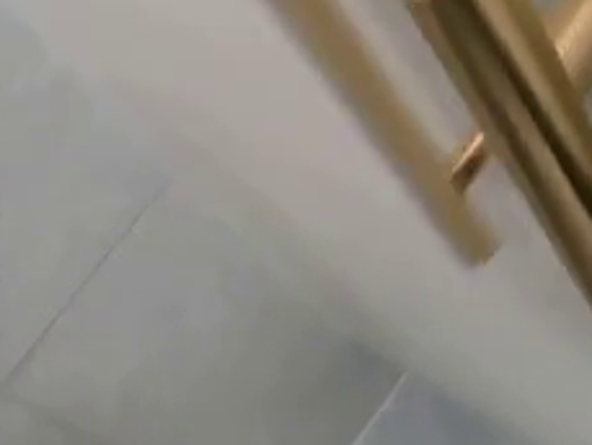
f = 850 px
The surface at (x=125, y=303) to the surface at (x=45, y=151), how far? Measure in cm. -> 14.2
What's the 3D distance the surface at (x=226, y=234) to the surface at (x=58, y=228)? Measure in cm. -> 13.1
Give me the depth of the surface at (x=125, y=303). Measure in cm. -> 61.8
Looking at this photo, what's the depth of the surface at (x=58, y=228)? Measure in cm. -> 55.9
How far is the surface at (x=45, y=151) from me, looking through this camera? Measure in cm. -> 52.8
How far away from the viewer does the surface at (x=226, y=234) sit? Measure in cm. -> 63.5
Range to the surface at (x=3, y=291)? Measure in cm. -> 56.0
